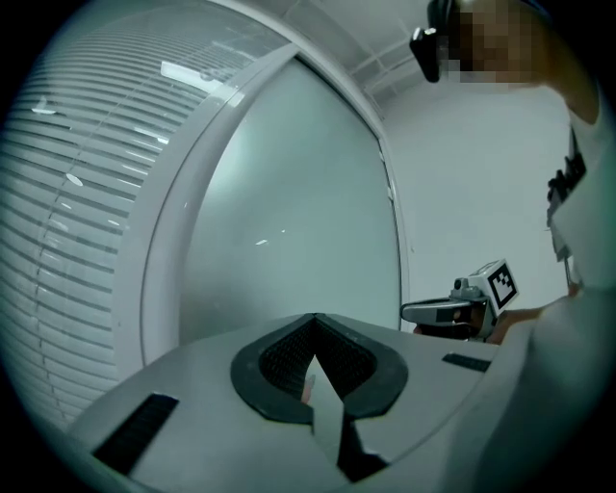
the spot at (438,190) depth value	805mm.
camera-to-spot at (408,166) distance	1003mm.
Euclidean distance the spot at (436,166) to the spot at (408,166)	234mm.
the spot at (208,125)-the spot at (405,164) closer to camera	The spot at (208,125).
